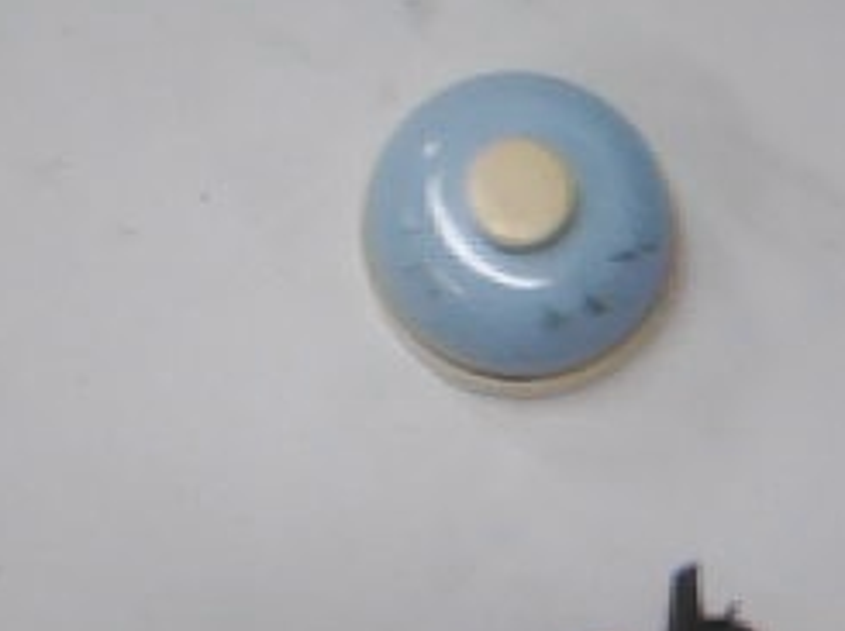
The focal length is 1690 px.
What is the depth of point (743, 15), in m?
0.354
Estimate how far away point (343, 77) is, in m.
0.346
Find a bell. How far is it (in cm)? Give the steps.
Position in the image: (522, 232)
Edges: (520, 74), (520, 391)
Size in the image = 391 - 74 = 317 px
Real size ≈ 6.0 cm
Distance = focal length × real size / size in the image = 1690 × 6.0 / 317 = 32.0 cm
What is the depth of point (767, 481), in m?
0.333
